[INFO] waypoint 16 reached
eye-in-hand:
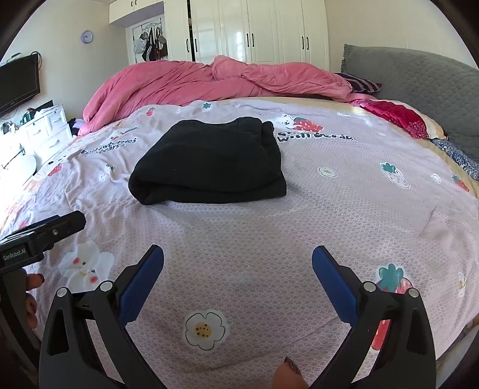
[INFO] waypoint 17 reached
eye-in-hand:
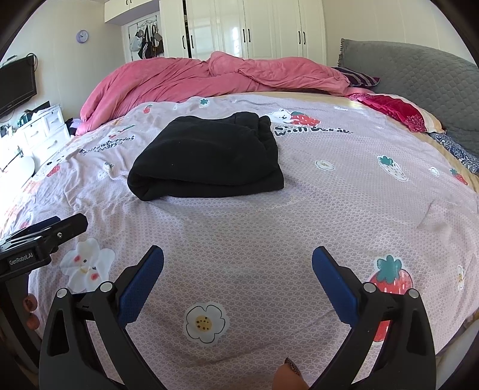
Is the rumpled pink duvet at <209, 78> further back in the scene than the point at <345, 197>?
Yes.
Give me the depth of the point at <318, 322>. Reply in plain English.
The point at <318, 322> sits about 9.8 centimetres away.
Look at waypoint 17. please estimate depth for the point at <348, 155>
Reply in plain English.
Approximately 28.2 centimetres.
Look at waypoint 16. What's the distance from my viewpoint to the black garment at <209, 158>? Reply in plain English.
Somewhere near 20.8 centimetres.
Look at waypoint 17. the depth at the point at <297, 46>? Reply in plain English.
Roughly 187.6 centimetres.
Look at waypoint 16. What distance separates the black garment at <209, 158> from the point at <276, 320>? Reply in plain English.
roughly 17.7 centimetres
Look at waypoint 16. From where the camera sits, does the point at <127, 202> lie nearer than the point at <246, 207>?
No.
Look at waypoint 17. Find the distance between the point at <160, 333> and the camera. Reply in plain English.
Estimated at 9.9 centimetres.
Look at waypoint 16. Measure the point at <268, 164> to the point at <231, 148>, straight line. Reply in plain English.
Approximately 4.8 centimetres.
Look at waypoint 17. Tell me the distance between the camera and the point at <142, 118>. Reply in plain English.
Around 62.0 centimetres.
